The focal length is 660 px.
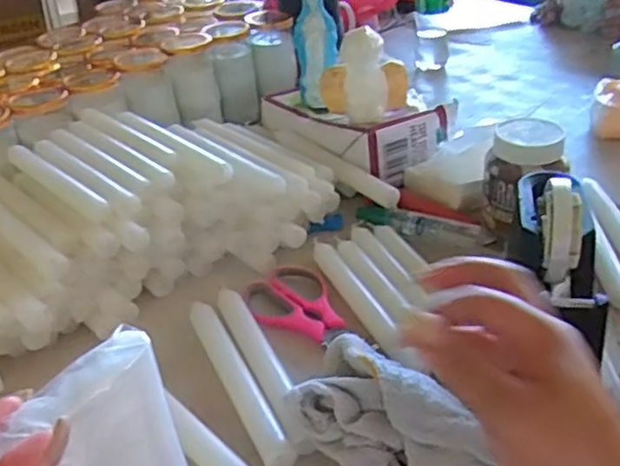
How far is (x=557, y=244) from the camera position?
1.594ft

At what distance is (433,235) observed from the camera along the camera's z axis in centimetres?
66.7

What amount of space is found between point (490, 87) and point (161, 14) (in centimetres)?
52.8

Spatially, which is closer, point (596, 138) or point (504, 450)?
point (504, 450)

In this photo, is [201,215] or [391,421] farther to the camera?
[201,215]

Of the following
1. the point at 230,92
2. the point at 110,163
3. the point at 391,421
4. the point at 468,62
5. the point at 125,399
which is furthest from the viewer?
the point at 468,62

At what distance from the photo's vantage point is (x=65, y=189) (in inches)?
24.81

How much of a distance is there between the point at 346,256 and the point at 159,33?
0.52m

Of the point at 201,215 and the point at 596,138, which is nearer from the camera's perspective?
the point at 201,215

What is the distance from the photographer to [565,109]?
89.8cm

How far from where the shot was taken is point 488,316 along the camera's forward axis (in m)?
0.30

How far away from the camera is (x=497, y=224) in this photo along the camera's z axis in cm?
67.3

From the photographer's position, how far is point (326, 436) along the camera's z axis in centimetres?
45.6

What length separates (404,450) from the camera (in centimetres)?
44.5

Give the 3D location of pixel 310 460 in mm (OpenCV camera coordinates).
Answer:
(0, 156, 453)

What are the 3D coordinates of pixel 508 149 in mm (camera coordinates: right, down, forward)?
(193, -82, 645)

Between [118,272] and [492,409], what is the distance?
0.39 m

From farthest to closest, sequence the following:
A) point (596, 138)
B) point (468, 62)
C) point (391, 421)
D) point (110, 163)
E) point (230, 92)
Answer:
point (468, 62) → point (230, 92) → point (596, 138) → point (110, 163) → point (391, 421)

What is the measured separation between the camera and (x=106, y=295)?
59.6cm

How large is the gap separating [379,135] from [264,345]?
30.3 cm

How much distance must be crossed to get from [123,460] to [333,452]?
200 mm

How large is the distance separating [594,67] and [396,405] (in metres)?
0.96

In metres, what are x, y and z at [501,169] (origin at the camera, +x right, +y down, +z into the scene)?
(0.189, -0.062, 0.654)
